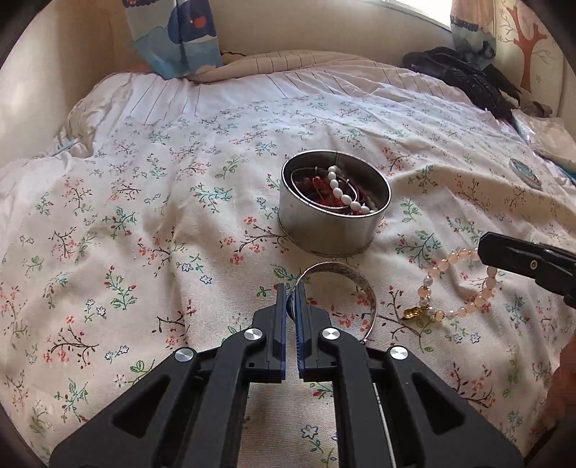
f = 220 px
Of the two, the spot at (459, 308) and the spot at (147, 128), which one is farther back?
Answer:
the spot at (147, 128)
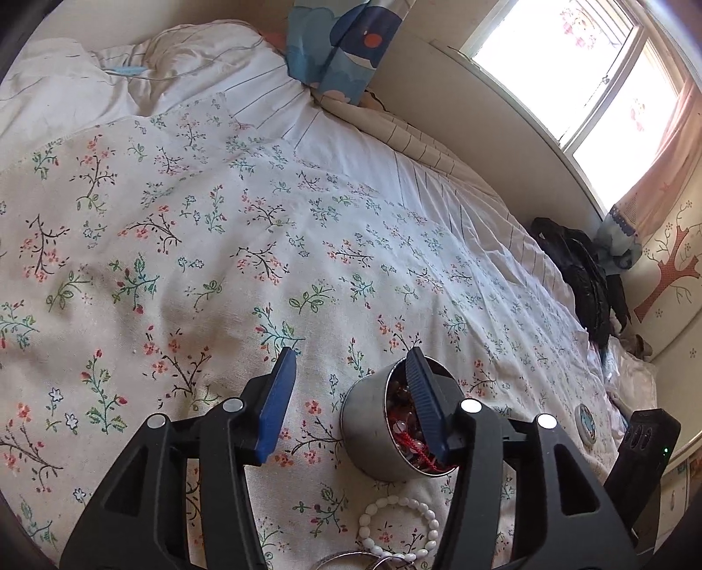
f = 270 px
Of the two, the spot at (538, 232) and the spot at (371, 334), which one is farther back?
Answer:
the spot at (538, 232)
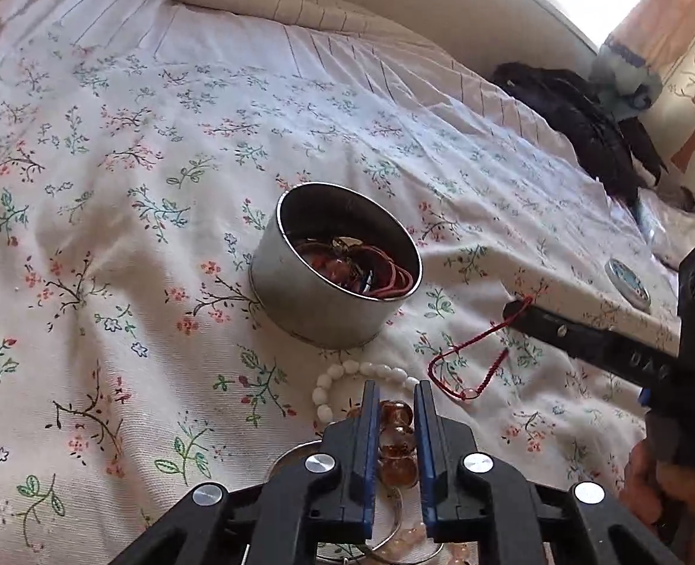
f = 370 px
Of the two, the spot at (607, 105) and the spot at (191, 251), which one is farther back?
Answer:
the spot at (607, 105)
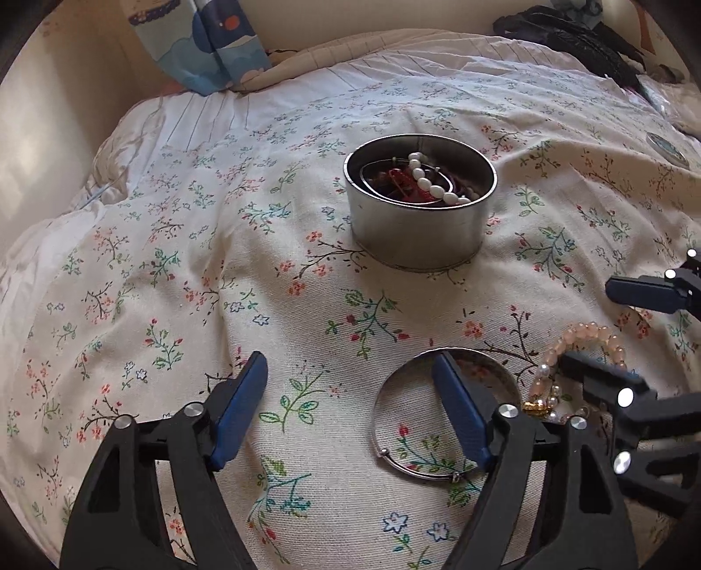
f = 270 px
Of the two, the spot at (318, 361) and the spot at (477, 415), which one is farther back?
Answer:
the spot at (318, 361)
